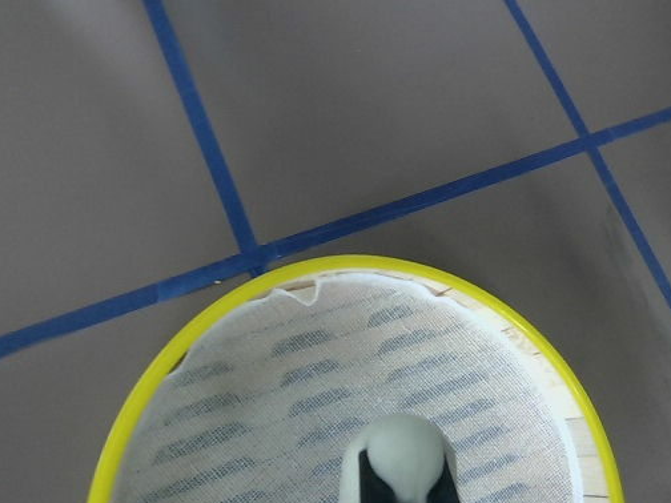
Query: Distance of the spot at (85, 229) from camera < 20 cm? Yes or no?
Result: No.
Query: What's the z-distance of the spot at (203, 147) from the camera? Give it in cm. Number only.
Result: 33.6
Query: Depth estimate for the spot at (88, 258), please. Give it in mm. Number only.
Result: 303
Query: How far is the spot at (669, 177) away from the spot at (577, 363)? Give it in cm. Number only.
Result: 16.1
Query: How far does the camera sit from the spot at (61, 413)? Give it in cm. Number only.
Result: 27.7
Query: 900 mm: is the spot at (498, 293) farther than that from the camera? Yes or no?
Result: No.
